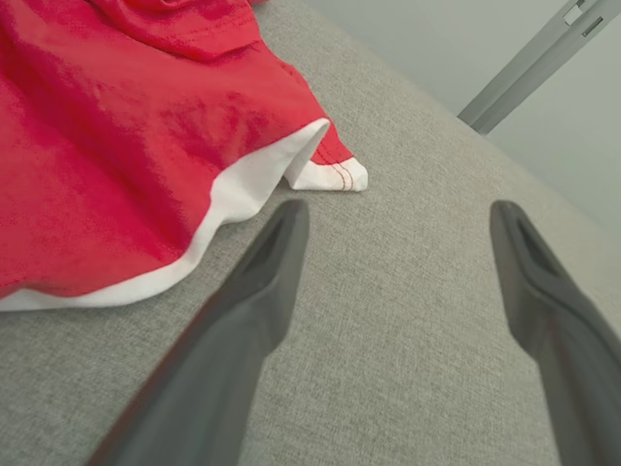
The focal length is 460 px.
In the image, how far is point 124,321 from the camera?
0.16 meters

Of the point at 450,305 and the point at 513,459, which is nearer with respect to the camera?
the point at 513,459

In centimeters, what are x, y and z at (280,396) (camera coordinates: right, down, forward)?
(-1.0, 5.9, 17.5)

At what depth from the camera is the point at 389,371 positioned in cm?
20.2

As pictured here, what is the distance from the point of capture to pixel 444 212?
28.6 cm

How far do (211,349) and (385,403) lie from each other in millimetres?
135

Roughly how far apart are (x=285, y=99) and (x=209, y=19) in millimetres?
104

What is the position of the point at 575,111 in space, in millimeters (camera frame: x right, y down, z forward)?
(435, -199, 679)

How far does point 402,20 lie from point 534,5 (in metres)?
0.19

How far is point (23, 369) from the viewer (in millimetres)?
146

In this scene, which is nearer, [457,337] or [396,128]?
[457,337]

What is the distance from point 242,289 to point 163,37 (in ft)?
0.61

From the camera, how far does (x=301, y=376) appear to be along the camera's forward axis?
18.2 cm

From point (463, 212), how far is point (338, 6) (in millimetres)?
486

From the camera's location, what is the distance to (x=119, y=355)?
15.9 cm

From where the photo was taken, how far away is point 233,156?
0.18 metres

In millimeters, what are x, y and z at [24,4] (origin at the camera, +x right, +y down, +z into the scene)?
(-107, -86, 178)

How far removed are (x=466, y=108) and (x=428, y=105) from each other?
0.40 m

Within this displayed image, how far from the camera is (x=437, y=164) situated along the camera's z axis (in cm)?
31.6

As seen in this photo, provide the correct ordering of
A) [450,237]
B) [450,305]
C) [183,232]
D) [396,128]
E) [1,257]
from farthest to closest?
[396,128], [450,237], [450,305], [183,232], [1,257]

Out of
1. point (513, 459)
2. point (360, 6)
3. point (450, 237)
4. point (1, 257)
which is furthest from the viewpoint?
point (360, 6)

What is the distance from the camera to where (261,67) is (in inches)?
9.61
